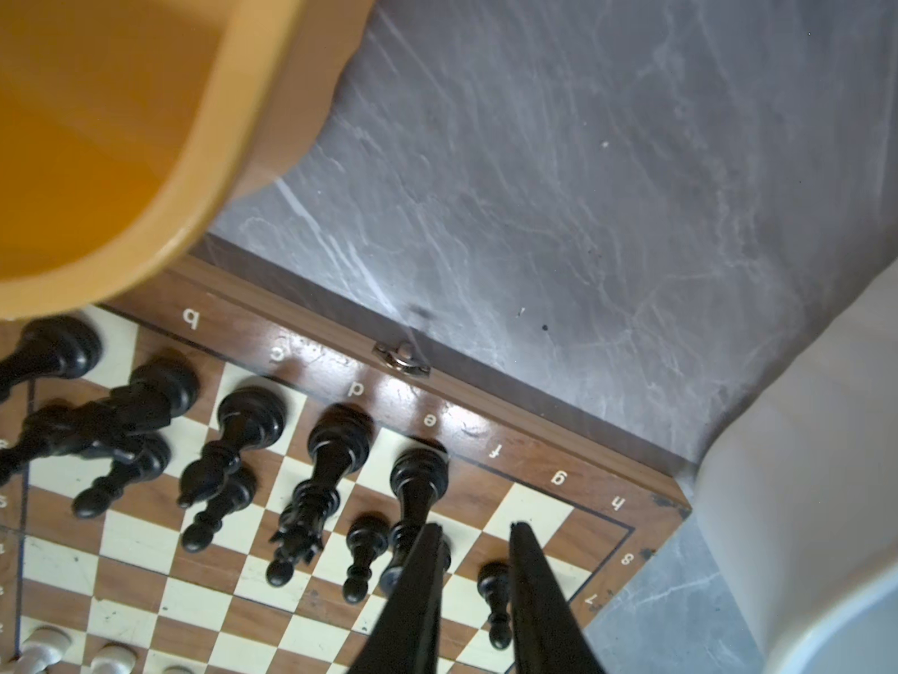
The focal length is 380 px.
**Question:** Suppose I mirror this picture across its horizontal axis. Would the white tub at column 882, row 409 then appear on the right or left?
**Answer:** right

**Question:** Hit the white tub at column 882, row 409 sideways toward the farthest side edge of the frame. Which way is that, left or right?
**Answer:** left

